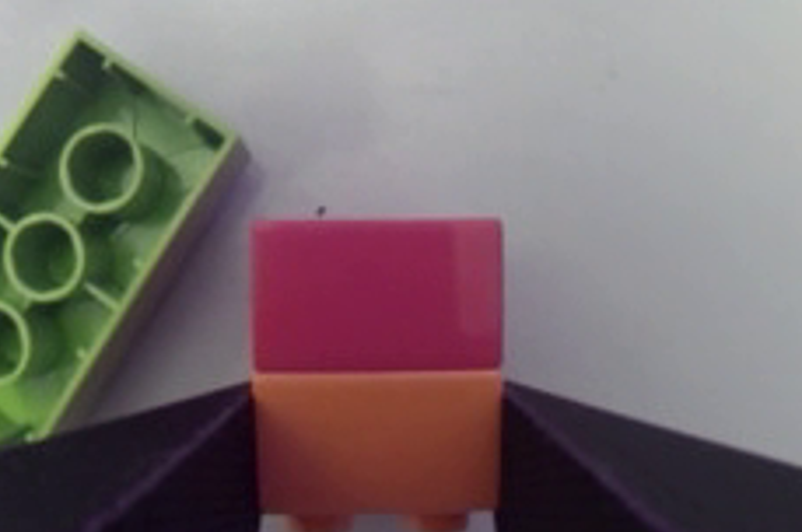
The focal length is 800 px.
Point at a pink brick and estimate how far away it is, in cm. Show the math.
Position in the image: (376, 288)
Edges: (253, 295), (499, 295)
Size in pixels = 499 - 253 = 246 px
Real size ~ 3.4 cm
Depth = focal length * real size / size in pixels = 800 * 3.4 / 246 = 11.1 cm
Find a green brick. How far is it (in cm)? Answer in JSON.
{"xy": [96, 197], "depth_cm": 11.8}
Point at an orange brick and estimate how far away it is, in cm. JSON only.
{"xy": [376, 439], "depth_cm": 10.2}
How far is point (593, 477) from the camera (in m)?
0.063
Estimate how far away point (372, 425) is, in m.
0.102
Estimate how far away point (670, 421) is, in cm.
13.3
